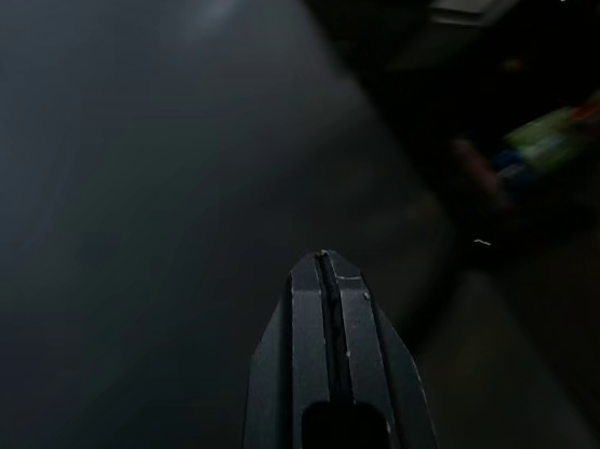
pixel [307, 322] camera depth (mm): 79
pixel [346, 296] distance to camera (mm): 84
distance camera to pixel [263, 448] (mm): 63
sensor-to-pixel [417, 433] distance (mm): 67
range to pixel [358, 375] (mm): 71
3D dist pixel [307, 322] to pixel [263, 448] (mm): 23
pixel [282, 377] depth value (mm): 72
pixel [368, 398] depth from viewpoint (mm): 68
